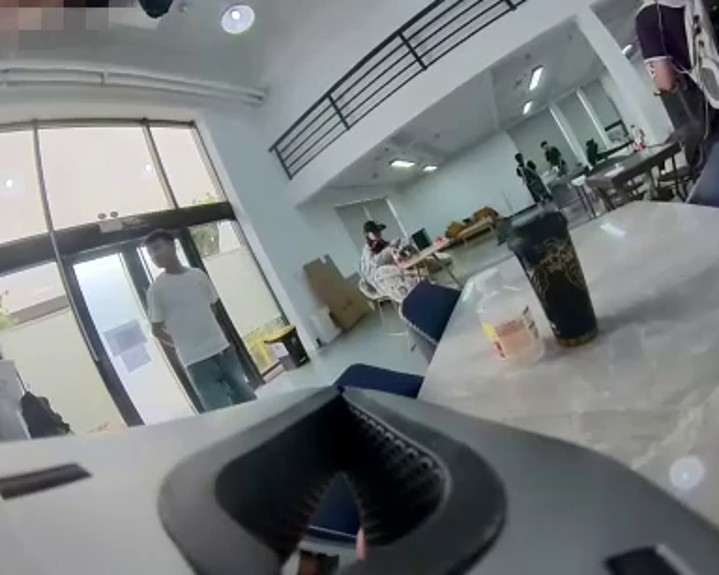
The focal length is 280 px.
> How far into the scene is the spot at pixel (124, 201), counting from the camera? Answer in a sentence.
It's about 9.2 ft away.
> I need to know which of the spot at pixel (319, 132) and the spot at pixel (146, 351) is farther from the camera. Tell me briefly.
Probably the spot at pixel (319, 132).
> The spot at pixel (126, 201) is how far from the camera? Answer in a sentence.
The spot at pixel (126, 201) sits about 9.2 ft away.
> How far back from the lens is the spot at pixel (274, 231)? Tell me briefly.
Around 13.6 ft.
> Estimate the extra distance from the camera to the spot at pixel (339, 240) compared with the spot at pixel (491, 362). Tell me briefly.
About 15.7 ft further away.
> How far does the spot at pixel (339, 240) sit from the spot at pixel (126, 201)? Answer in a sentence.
They're about 11.6 ft apart.
